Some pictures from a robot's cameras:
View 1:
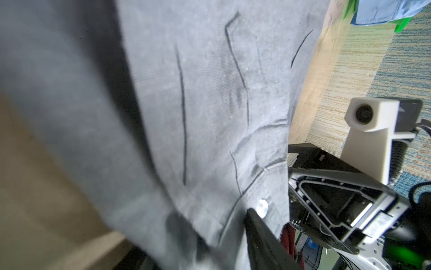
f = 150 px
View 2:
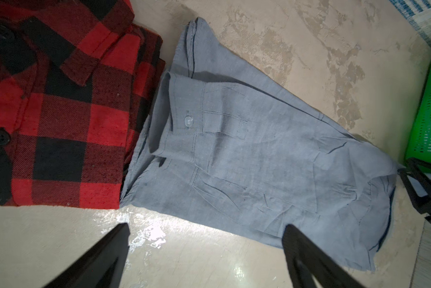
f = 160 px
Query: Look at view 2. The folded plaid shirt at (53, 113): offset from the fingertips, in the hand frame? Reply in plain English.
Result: 0.14 metres to the left, 0.04 metres up and 0.09 metres forward in the hand's frame.
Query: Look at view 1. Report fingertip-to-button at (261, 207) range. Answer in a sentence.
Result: I'd put it at 0.04 metres.
